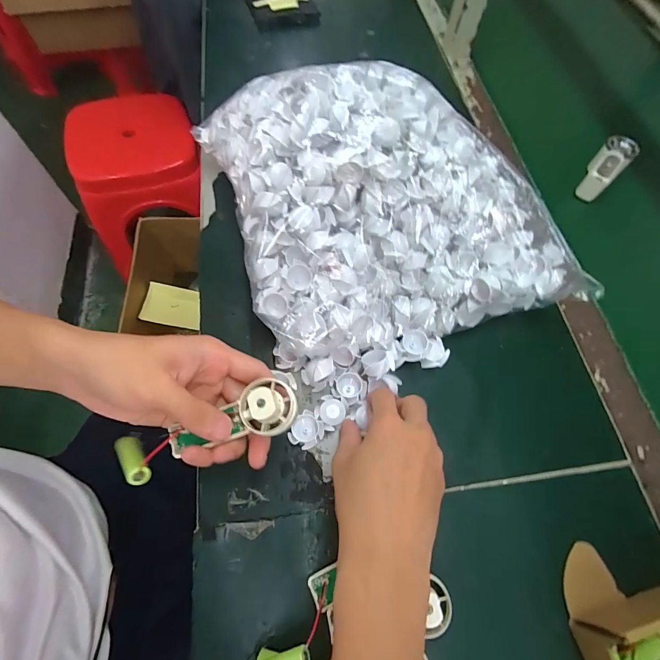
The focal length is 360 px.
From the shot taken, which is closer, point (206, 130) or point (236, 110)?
point (236, 110)

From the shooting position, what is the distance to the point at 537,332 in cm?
39.0

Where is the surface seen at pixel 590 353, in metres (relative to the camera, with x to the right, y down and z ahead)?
(0.273, 0.025, 0.379)

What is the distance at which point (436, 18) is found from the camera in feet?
2.150

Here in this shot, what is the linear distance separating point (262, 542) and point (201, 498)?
0.214 feet

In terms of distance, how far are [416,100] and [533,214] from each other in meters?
0.161

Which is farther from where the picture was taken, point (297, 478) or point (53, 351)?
point (297, 478)

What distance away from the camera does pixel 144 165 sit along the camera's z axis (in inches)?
34.56

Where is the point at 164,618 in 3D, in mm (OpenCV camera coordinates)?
(-173, 302, 378)

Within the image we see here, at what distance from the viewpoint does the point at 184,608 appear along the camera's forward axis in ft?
1.267

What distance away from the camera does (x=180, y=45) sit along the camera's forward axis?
767mm

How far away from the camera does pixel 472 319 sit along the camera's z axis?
36.5cm

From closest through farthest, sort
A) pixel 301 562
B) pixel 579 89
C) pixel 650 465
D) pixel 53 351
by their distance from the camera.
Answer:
pixel 53 351 < pixel 301 562 < pixel 650 465 < pixel 579 89

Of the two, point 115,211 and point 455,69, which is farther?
point 115,211

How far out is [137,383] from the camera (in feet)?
0.735

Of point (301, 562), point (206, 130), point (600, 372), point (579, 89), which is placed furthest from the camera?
point (579, 89)

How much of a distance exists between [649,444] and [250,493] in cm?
37.5

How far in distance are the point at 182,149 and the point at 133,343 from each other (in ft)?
2.774

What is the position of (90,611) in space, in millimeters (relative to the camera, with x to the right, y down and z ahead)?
(-210, 248, 318)

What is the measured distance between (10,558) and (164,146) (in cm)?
91.5

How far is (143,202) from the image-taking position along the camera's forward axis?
0.891 m

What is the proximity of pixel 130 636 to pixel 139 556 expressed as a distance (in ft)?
0.245

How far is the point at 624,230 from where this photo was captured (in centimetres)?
58.6
